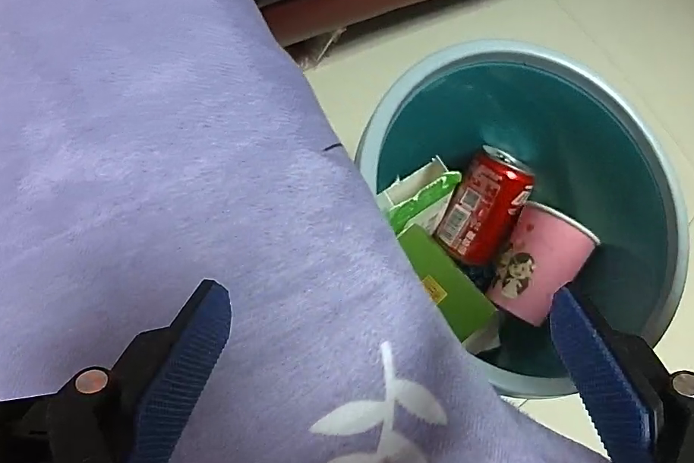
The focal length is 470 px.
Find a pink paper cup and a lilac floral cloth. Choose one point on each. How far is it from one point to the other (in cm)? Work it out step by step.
Pink paper cup: at (550, 247), depth ≈ 34.4 cm
Lilac floral cloth: at (60, 109), depth ≈ 16.0 cm
Gap in the image plane ≈ 27.7 cm
Depth gap = 34.4 − 16.0 = 18.4 cm
Total distance = √(gap in the image plane² + depth gap²) = √(27.7² + 18.4²) = 33.3 cm
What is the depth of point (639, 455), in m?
0.063
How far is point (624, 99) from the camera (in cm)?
31.4
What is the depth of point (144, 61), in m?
0.179
